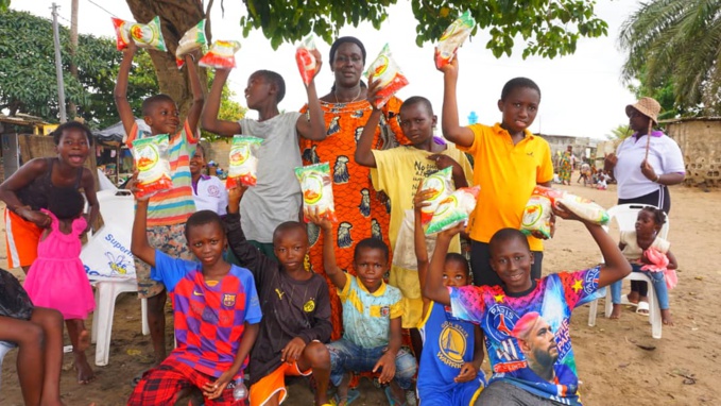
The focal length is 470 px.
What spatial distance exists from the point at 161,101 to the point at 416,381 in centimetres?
213

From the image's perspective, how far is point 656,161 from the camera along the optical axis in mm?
3988

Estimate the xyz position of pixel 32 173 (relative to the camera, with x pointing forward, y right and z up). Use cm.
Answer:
(291, -205, 18)

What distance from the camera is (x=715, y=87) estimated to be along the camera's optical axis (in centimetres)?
1381

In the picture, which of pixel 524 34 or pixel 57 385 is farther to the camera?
pixel 524 34

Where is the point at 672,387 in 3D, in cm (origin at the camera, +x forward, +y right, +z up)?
(280, 188, -111)

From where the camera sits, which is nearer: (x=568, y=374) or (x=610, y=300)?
(x=568, y=374)

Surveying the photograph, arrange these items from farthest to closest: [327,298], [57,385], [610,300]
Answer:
1. [610,300]
2. [327,298]
3. [57,385]

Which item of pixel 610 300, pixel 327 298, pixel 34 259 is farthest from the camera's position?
pixel 610 300

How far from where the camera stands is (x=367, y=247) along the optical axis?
253cm

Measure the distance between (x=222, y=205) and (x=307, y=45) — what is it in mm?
1460

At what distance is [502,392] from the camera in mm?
2008

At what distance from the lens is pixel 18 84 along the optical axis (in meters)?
17.7

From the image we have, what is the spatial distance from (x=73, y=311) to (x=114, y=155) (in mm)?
20395

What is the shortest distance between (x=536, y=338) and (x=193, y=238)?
5.49ft

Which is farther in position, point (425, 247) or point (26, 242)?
point (26, 242)

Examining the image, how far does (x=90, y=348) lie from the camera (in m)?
3.28

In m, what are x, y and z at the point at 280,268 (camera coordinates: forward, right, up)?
(2.57, -0.44, -0.36)

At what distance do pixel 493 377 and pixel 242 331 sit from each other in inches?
49.1

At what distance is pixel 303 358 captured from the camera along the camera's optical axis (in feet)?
7.75

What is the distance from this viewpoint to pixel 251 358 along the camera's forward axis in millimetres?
2434

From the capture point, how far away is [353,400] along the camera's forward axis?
2.61 metres

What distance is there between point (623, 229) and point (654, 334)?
911 millimetres
